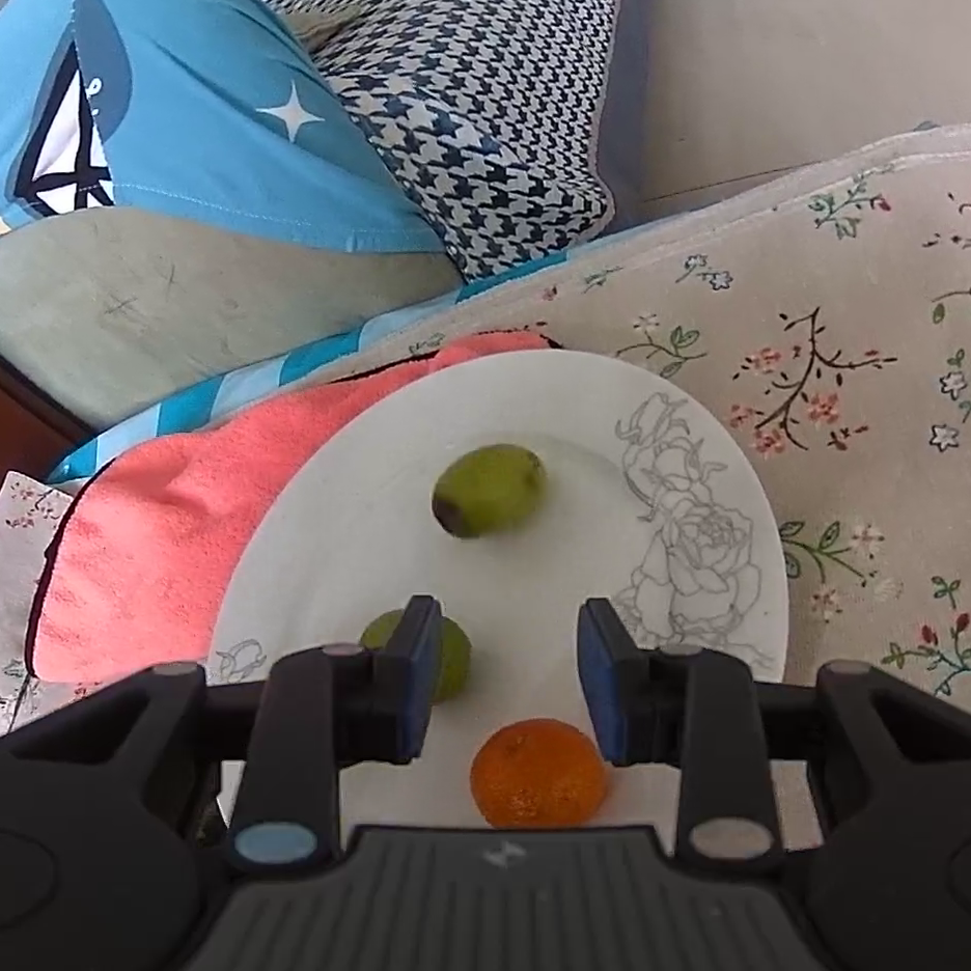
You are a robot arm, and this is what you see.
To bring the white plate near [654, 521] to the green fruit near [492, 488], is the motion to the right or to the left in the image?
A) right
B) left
B
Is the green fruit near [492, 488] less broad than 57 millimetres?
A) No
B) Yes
B
